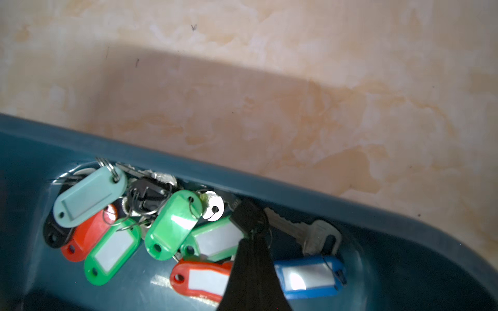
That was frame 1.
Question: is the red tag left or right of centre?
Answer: left

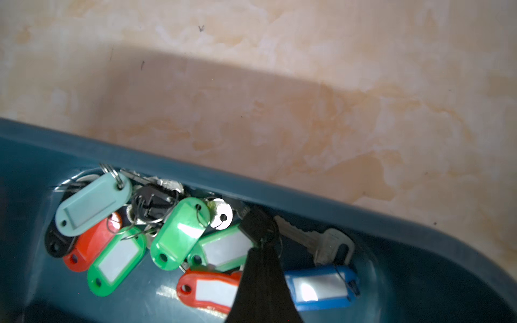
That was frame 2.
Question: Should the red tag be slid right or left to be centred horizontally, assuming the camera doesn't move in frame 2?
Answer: right

